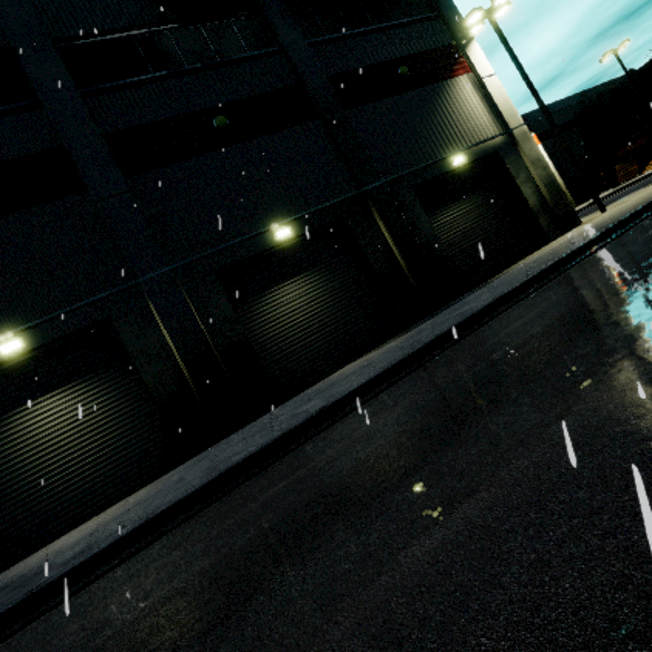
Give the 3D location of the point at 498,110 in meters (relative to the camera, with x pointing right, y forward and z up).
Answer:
(7.26, 20.10, 9.10)

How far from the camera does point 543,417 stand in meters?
4.15

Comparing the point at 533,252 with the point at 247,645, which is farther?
the point at 533,252

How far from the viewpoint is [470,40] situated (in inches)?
800

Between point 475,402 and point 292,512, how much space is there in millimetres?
2317

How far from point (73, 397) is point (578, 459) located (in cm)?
1279

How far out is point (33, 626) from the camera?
261 inches

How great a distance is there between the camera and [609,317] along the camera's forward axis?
19.5ft

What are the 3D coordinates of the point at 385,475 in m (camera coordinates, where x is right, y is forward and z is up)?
(0.58, 4.91, -1.44)

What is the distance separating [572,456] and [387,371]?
7.03 meters

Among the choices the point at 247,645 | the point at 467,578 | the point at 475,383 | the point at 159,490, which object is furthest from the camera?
the point at 159,490

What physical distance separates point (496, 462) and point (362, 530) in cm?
117

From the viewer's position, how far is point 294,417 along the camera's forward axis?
10.2 meters

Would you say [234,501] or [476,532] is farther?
[234,501]

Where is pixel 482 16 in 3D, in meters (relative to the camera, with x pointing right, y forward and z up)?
(6.74, 20.25, 13.32)

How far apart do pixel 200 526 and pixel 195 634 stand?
10.6ft

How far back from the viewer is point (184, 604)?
4.52 metres

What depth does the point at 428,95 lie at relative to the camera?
19.1 metres

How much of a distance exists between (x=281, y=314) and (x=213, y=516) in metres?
8.94

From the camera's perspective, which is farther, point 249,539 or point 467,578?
point 249,539

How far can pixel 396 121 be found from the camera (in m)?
18.2

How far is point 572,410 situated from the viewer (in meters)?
3.98

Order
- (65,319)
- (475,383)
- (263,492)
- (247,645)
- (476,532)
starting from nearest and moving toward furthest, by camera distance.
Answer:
(476,532) → (247,645) → (475,383) → (263,492) → (65,319)
